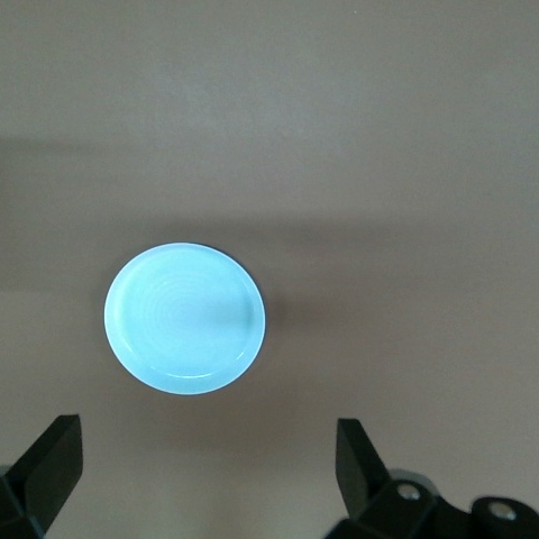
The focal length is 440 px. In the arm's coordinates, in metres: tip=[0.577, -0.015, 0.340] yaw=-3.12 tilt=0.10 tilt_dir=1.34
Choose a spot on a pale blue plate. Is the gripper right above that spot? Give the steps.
Pale blue plate: pixel (183, 308)
Where the gripper would land: (236, 261)
Error right in the picture ≈ -0.063 m
Error up in the picture ≈ -0.057 m
Picture right, in the arm's axes = (cos(yaw), sin(yaw)) = (cos(-3.12), sin(-3.12)) = (-1.000, -0.022)
Picture up, in the arm's axes = (-sin(yaw), cos(yaw)) = (0.022, -1.000)
Move = error right · picture right + error up · picture up = -0.063 · (-1.000, -0.022) + (-0.057) · (0.022, -1.000) = (0.062, 0.058) m
New position = tip + move = (0.577, -0.015) + (0.062, 0.058) = (0.639, 0.043) m
Distance to move = √(0.062² + 0.058²) = 0.085 m
Lined up (within 0.02 m)? 0.085 ≥ 0.02, so no
